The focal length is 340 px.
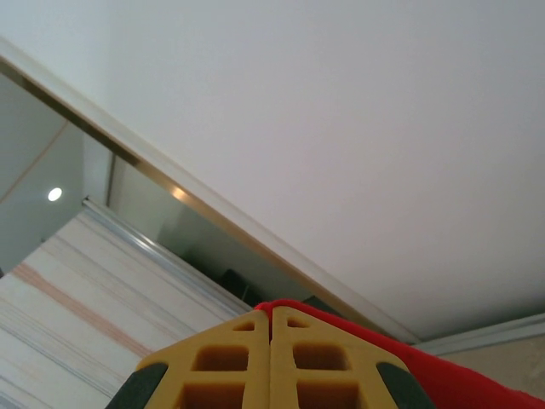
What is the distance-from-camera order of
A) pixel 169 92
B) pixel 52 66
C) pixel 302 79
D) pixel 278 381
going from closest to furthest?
pixel 278 381
pixel 302 79
pixel 169 92
pixel 52 66

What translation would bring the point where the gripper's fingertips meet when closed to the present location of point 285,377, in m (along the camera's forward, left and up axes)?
(-0.035, -0.002, 0.003)

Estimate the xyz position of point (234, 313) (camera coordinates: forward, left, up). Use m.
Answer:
(1.046, 0.112, -0.346)

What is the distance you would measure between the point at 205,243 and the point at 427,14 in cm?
368.0

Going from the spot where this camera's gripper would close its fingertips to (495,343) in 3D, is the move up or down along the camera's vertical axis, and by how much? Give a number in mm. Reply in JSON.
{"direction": "down", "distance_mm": 242}

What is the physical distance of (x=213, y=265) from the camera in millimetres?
4138

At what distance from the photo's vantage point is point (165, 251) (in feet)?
3.381

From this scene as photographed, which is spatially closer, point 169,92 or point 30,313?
point 169,92

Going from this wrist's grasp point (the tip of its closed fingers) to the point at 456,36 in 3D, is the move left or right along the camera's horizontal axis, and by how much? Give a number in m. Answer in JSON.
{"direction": "right", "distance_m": 0.245}

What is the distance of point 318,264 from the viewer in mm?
887

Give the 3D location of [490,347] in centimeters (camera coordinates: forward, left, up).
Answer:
(65.1, -43.0, -28.3)

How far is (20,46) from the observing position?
805mm

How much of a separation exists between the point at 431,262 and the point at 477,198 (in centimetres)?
19.3

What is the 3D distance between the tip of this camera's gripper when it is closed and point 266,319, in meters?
0.012

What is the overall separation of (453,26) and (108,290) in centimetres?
96.8

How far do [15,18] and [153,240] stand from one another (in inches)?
25.13

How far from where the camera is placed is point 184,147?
2.616 feet

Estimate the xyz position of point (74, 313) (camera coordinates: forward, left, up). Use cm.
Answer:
(86.2, 50.8, -28.7)

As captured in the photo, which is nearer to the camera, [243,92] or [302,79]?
[302,79]

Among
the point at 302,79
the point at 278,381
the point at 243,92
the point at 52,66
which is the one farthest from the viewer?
the point at 52,66

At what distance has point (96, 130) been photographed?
875 millimetres

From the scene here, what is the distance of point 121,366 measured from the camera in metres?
0.850

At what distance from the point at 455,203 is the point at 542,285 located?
0.247 metres

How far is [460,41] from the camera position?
0.441m

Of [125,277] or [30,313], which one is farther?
[125,277]

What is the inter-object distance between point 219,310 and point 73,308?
0.395m

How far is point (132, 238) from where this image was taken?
1008 mm
